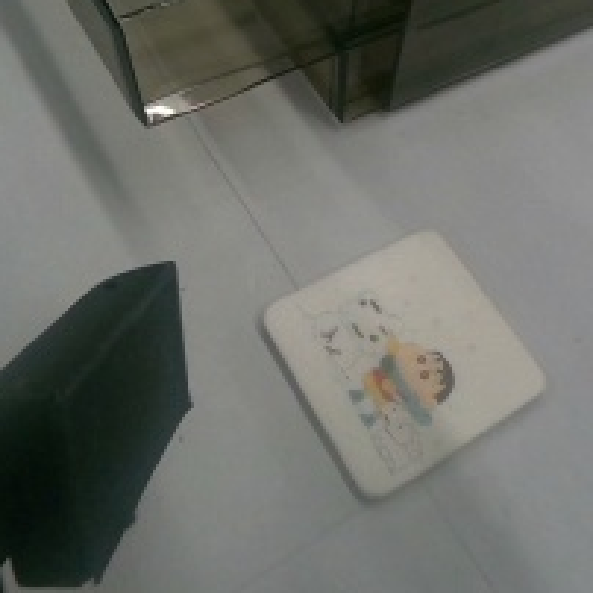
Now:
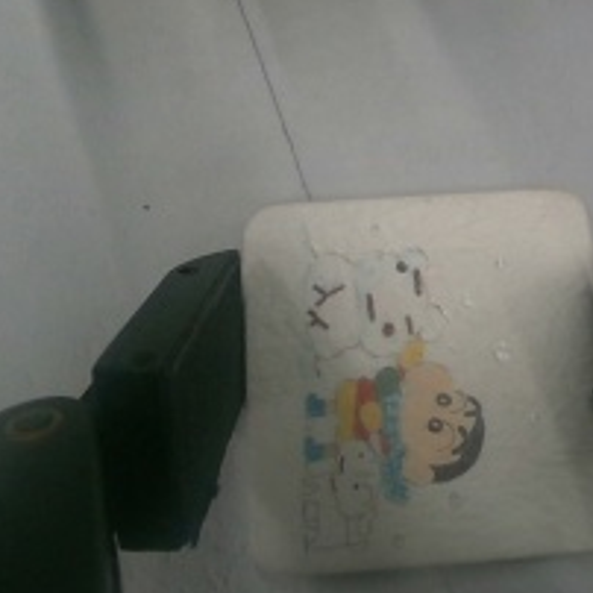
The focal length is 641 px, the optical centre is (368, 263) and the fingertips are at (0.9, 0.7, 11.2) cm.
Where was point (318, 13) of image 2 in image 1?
[266, 163]
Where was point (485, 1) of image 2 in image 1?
[364, 143]
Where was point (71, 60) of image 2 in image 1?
[114, 209]
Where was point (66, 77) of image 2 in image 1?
[113, 220]
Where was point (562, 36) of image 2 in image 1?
[412, 156]
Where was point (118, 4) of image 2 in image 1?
[139, 174]
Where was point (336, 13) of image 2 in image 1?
[277, 161]
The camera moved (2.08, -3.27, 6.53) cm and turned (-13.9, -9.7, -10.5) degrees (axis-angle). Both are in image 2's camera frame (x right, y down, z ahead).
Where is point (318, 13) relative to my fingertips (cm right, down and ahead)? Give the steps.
Match in image 1: (266, 163)
Lens distortion: small
Corrected for the turn = (266, 163) rotated by (13.9, 9.7, 10.5) degrees = (408, -12)
Shift in x = 408 - 318 = 90 px
Pixels from centre = 408 - 368 = 40 px
Depth = (focal length × move right - pixels from centre × move ahead) / shift = (641 × 2.08 - 40 × 6.53) / 90 = (1333.28 - 261.2) / 90 = 1072.08 / 90 = 11.9 cm
Right of the camera = (x - centre x) × depth / focal length = (318 - 368) × 11.9 / 641 = -0.9 cm
Down from the camera = (y - centre y) × depth / focal length = (13 - 263) × 11.9 / 641 = -4.6 cm
From the fingertips = (right, down, depth) - fingertips = (-0.9, -4.6, 11.9) - (0.9, 0.7, 11.2) = (-1.8, -5.3, 0.7) cm
Is that point where the fingertips would close? no
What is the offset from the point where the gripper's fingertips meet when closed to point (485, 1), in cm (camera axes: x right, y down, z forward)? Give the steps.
Match in image 1: (364, 143)
Lens distortion: small
Corrected for the turn = (364, 143) rotated by (13.9, 9.7, 10.5) degrees = (517, -20)
Shift in x = 517 - 485 = 32 px
Pixels from centre = 517 - 368 = 149 px
Depth = (focal length × move right - pixels from centre × move ahead) / shift = (641 × 2.08 - 149 × 6.53) / 32 = (1333.28 - 972.97) / 32 = 360.31 / 32 = 11.3 cm
Right of the camera = (x - centre x) × depth / focal length = (485 - 368) × 11.3 / 641 = 2.1 cm
Down from the camera = (y - centre y) × depth / focal length = (1 - 263) × 11.3 / 641 = -4.6 cm
From the fingertips = (right, down, depth) - fingertips = (2.1, -4.6, 11.3) - (0.9, 0.7, 11.2) = (1.2, -5.3, 0.1) cm
Is that point where the fingertips would close? no
